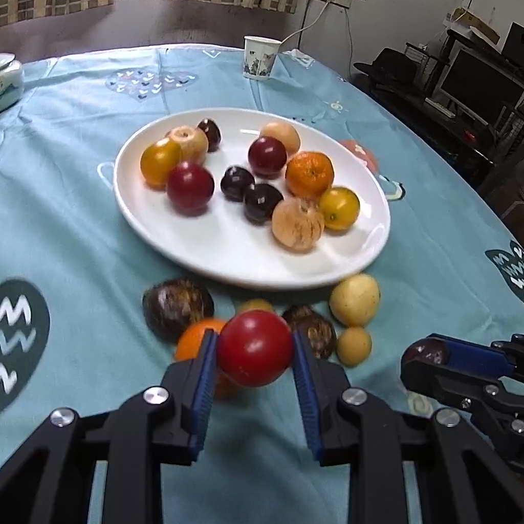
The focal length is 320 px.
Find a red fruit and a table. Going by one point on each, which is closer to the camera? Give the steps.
Red fruit: pixel (254, 355), depth ≈ 10.5 cm
Table: pixel (60, 219), depth ≈ 23.4 cm
Compare the depths: 10.5 < 23.4
Closer: red fruit
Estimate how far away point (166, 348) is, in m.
0.187
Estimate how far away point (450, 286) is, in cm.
27.3
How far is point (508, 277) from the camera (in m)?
0.295
